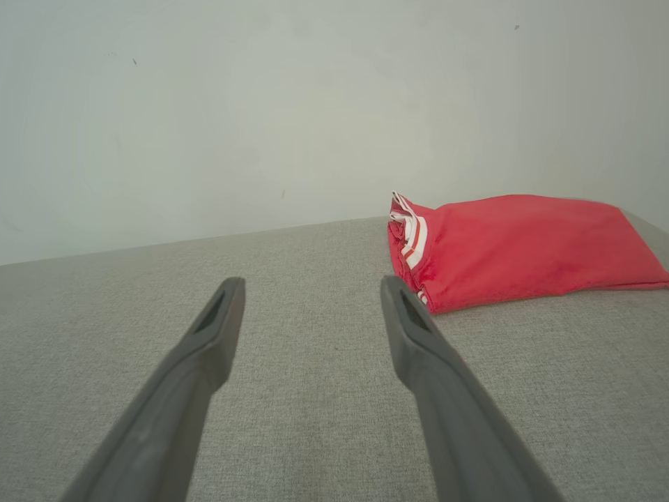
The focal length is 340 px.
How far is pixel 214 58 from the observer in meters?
0.487

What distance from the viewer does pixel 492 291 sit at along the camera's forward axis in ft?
0.820

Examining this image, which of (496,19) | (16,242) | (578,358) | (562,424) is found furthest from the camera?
(16,242)

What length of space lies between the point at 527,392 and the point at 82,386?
11.46 inches

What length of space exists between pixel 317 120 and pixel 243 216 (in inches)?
8.18

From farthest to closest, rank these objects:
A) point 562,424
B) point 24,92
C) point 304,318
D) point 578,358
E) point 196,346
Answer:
1. point 24,92
2. point 304,318
3. point 578,358
4. point 562,424
5. point 196,346

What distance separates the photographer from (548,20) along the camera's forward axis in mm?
454

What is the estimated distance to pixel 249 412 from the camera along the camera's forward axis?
20.2 cm

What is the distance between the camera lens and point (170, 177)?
1.872 feet

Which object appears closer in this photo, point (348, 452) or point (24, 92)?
point (348, 452)

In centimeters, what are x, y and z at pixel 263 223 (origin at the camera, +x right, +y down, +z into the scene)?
(-12.5, -4.9, 60.4)

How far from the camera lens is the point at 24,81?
50.7 centimetres

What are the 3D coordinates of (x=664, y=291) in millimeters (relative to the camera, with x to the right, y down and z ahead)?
(247, 30, 254)

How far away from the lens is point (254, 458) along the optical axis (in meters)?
0.180

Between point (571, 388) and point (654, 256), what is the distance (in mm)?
160

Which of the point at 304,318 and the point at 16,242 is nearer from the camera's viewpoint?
the point at 304,318

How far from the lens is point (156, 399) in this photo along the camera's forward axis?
63 mm

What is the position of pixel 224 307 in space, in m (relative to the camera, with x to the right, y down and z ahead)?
(-0.029, 0.015, 0.089)

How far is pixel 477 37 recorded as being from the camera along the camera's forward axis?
1.531 ft

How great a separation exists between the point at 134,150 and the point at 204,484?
1.784 feet

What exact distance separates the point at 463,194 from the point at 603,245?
305 mm

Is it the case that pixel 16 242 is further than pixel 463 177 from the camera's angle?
Yes

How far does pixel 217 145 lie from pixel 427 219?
0.382 metres
